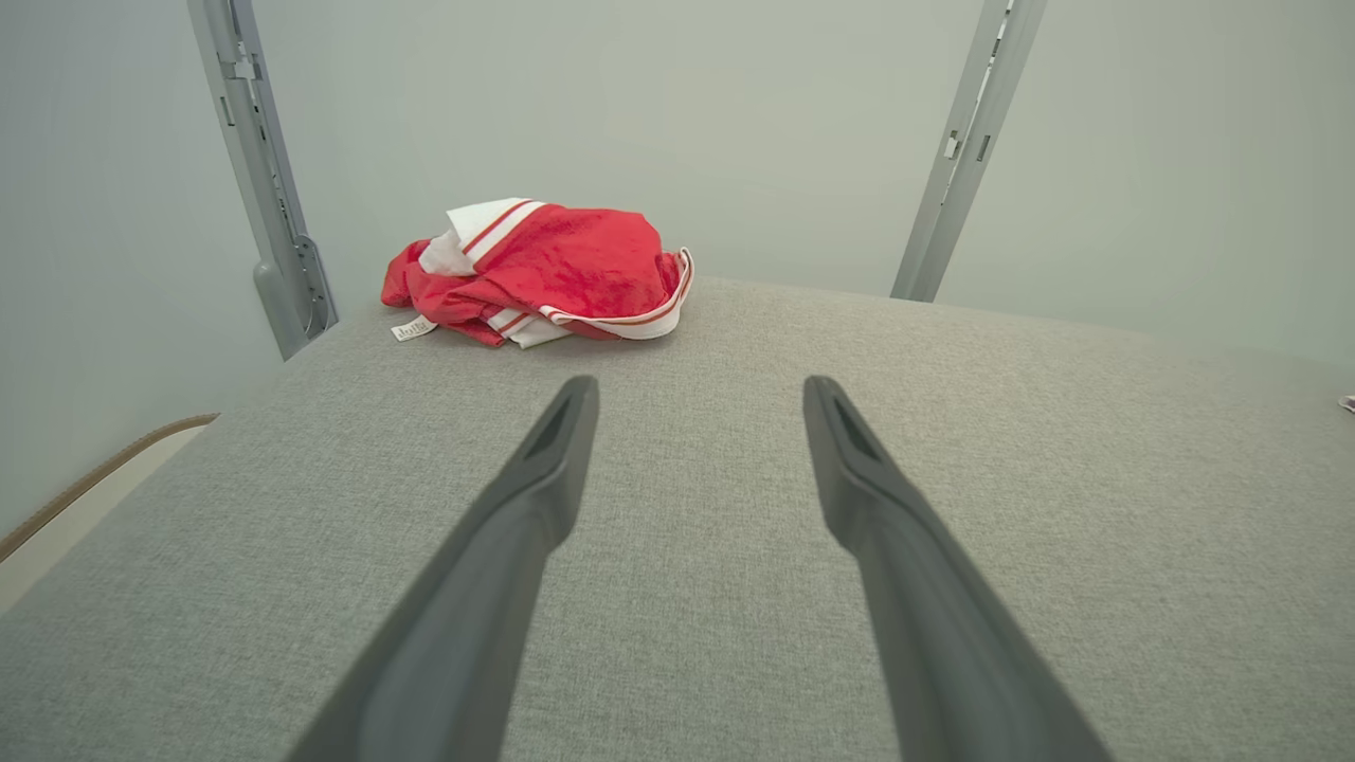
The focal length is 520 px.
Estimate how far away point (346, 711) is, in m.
0.049
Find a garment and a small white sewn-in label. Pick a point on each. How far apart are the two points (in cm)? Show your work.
Garment: at (538, 273), depth ≈ 36.4 cm
Small white sewn-in label: at (407, 331), depth ≈ 38.6 cm
Offset across the image ≈ 11.2 cm
Depth offset = 38.6 − 36.4 = 2.2 cm
Distance = √(offset across the image² + depth offset²) = √(11.2² + 2.2²) = 11.4 cm
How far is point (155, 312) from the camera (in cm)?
55.2
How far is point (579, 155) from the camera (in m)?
0.750
